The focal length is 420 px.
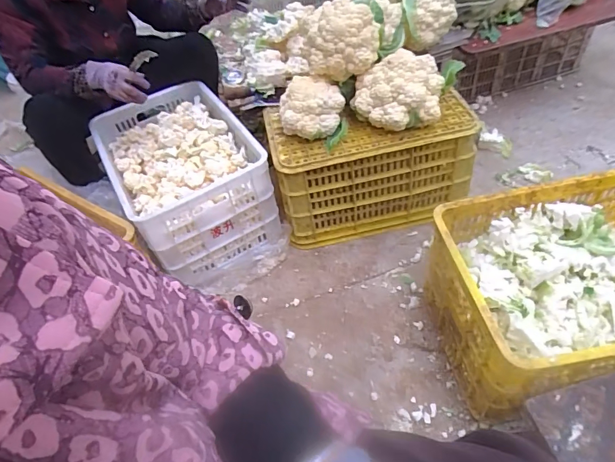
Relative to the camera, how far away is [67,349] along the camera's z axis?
167 millimetres

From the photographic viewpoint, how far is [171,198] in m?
1.055

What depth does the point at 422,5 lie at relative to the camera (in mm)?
1214

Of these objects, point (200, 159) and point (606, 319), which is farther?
point (200, 159)

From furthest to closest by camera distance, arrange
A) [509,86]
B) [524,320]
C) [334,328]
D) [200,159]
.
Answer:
[509,86] → [200,159] → [334,328] → [524,320]

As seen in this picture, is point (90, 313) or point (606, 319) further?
point (606, 319)

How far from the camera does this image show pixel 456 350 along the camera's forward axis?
3.084 feet

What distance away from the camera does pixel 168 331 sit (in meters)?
0.300

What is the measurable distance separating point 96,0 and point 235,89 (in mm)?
485

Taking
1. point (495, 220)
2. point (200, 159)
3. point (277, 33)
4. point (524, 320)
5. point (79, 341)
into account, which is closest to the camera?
point (79, 341)

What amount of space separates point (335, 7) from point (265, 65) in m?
0.305

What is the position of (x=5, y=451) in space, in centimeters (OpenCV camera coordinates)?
(-11.8, 8.6, 16.5)

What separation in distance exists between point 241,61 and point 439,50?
0.623m

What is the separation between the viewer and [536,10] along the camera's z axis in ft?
4.545

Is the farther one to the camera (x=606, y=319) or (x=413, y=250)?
(x=413, y=250)

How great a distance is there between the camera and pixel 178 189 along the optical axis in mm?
1074

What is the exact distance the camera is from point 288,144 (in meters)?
1.071

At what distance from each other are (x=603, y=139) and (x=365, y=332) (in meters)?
1.084

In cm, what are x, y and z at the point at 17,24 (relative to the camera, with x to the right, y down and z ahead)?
(-73.5, -52.5, 107.2)

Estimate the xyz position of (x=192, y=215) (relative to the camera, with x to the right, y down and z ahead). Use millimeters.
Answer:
(-275, -36, 1008)

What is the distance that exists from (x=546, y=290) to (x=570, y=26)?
1043 millimetres

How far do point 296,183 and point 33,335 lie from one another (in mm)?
891

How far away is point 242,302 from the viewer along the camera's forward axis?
40.1cm
